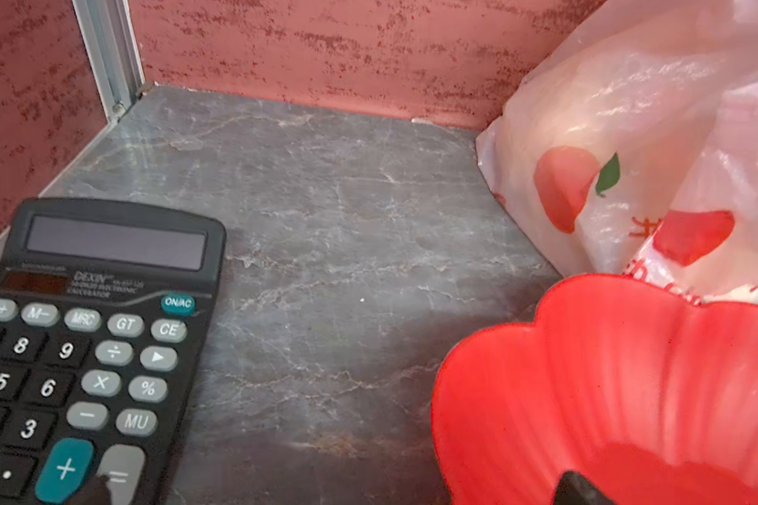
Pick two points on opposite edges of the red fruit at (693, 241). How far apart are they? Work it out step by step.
True span ≈ 2.3 cm
Opposite edges: (693, 262), (694, 213)
Span in the image = √((694 - 693)² + (262 - 213)²) = 49 px
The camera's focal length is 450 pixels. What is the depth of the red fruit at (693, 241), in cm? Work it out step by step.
Depth = focal length × true span / span in the image = 450 × 2.3 / 49 = 21.1 cm
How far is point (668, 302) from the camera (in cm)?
21.8
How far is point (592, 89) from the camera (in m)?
0.295
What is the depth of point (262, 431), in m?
0.212
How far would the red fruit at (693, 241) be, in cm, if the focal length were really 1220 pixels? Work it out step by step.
Depth = focal length × true span / span in the image = 1220 × 2.3 / 49 = 57.3 cm
